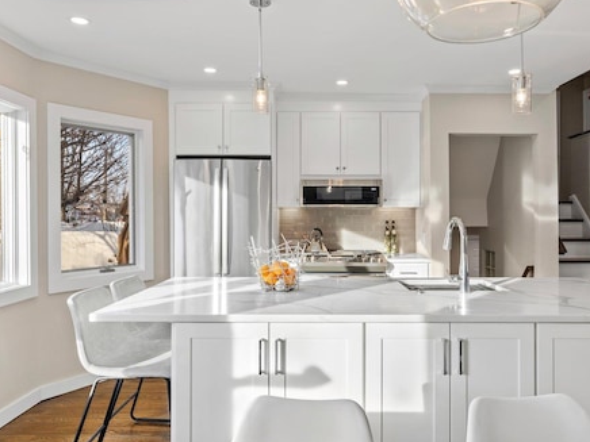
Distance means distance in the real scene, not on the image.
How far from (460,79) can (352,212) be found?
177 cm

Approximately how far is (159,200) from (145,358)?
2.24m

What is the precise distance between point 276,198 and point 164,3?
94.2 inches

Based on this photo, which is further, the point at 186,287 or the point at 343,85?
the point at 343,85

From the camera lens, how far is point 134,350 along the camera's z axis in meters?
2.56

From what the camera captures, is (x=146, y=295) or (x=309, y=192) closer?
(x=146, y=295)

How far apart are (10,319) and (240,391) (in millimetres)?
2112

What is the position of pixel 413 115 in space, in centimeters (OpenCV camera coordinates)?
(120, -107, 491)

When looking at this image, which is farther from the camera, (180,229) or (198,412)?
(180,229)

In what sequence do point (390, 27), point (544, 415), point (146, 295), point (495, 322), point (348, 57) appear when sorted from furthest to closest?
1. point (348, 57)
2. point (390, 27)
3. point (146, 295)
4. point (495, 322)
5. point (544, 415)

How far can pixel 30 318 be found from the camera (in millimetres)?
3623

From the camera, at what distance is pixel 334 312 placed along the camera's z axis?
2.09 meters

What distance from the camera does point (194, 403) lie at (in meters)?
2.13

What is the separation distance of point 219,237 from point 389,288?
2.08m

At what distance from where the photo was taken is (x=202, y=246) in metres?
4.38

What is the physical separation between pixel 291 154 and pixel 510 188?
8.07ft

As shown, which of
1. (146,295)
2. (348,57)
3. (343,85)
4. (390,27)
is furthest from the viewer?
(343,85)

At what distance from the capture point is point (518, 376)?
204cm

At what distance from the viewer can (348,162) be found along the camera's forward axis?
493cm

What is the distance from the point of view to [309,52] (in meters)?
3.65

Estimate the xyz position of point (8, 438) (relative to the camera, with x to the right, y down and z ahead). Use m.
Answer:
(-1.71, 1.31, 3.03)

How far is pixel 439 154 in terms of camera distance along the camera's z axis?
4.63m

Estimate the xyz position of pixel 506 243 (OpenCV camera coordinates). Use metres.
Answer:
(2.38, 0.26, 5.36)
